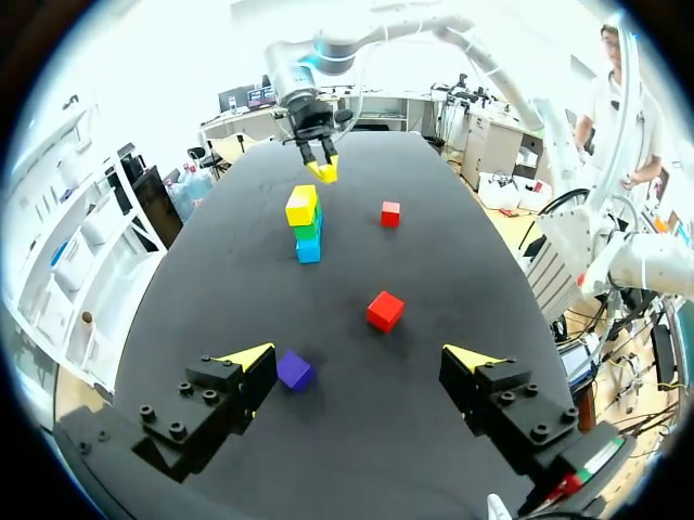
**Based on this photo, what's the distance between the purple cube at (x=294, y=369) and the spot at pixel (x=208, y=270)?
A. 4.7 inches
B. 9.8 inches**
B

**Please report the distance between the lens and the spot at pixel (x=322, y=382).
A. 8.7 inches
B. 14.6 inches**
A

**Say the depth of the purple cube at (x=294, y=369).
A. 4.6 inches
B. 8.0 inches**
B

**Give me the depth of the spot at pixel (x=356, y=70).
A. 47.8 inches
B. 28.3 inches
C. 80.8 inches**
C

